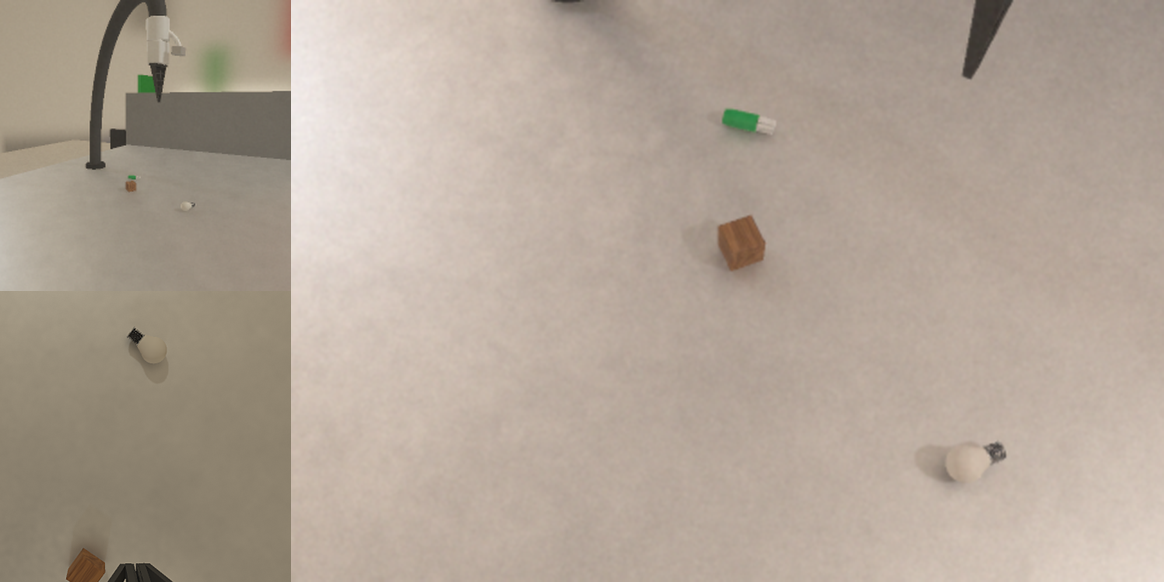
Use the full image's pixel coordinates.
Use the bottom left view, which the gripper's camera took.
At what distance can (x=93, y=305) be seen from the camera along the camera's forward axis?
1.369ft

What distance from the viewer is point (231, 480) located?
17.59 inches

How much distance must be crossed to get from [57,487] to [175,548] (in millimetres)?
145

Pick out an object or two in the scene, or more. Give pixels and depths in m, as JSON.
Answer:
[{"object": "bulb", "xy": [148, 346], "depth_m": 0.402}, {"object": "block", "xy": [86, 571], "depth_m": 0.409}]

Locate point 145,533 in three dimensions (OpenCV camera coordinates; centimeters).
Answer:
(0.0, 10.6, 44.2)

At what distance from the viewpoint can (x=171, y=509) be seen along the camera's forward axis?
1.453ft

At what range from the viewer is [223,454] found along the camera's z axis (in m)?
0.444

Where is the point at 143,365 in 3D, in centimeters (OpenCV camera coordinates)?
(-0.2, -7.4, 42.7)

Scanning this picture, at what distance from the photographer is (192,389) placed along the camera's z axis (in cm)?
43.5

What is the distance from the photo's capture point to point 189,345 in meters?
0.431

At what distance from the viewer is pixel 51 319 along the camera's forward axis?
1.358ft

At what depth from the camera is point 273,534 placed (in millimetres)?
456
